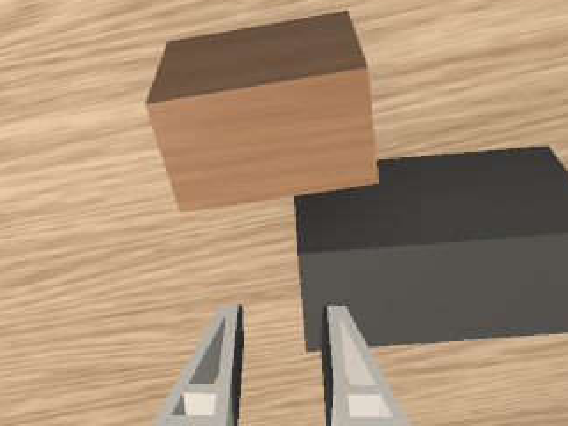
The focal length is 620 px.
range the block @ 264,114 to the point at 284,343 = 17 cm
closer one (the block @ 264,114, the point at 107,292) = the block @ 264,114
closer one (the point at 248,235, the point at 298,156) = the point at 298,156
farther one between the point at 284,343 and the point at 140,16 = the point at 284,343
the point at 177,68 depth value = 21 cm
